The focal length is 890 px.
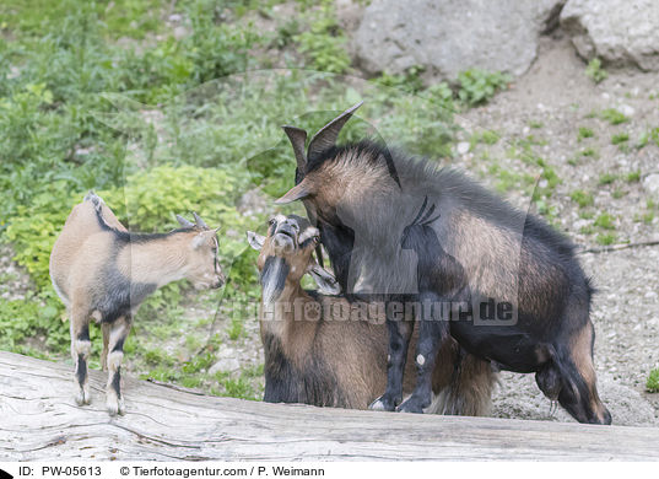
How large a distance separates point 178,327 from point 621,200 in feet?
16.3

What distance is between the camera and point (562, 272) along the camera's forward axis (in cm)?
547

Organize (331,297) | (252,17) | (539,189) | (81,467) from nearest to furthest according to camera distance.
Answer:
(81,467) → (331,297) → (539,189) → (252,17)

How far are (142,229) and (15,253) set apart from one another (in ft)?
9.52

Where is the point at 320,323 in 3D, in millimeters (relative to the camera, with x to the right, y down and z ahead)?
(-56, 549, 5836)

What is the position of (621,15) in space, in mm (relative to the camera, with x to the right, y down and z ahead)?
(3367, -2583, 10333)

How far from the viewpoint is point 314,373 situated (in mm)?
5684

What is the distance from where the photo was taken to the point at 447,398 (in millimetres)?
5890

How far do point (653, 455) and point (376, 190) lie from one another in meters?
2.12

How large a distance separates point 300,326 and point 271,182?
1.06 meters

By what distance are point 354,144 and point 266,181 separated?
90cm

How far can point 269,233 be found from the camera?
5.38 meters

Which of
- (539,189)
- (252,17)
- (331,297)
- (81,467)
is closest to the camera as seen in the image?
(81,467)

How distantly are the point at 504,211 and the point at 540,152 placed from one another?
14.1 feet

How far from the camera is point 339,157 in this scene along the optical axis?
210 inches

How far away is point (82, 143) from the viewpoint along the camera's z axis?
32.4ft

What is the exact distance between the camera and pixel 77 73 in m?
10.6

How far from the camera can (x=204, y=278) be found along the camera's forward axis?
5164 millimetres

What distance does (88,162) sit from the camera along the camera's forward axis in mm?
9438

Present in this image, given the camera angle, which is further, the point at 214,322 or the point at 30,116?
the point at 30,116

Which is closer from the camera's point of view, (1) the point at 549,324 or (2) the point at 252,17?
(1) the point at 549,324

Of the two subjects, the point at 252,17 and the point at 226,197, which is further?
the point at 252,17

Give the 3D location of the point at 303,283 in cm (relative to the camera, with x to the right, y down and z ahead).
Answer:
(-17, 29, 589)
